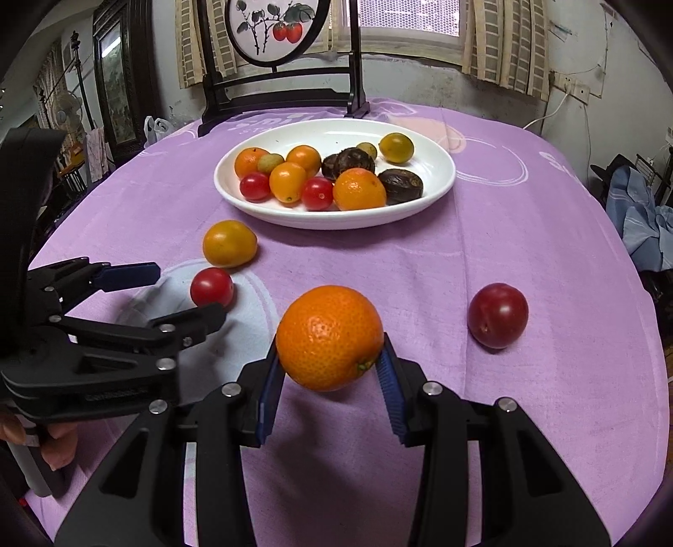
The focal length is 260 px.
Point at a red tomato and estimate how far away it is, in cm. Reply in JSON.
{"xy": [499, 310], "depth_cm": 12.1}
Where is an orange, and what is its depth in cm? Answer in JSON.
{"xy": [330, 333], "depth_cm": 9.1}
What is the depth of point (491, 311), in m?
0.12
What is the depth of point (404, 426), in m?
0.07
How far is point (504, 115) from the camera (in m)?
0.73
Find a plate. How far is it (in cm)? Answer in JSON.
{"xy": [431, 162], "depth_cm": 26.4}
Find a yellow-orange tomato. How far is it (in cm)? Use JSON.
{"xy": [288, 177], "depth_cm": 21.3}
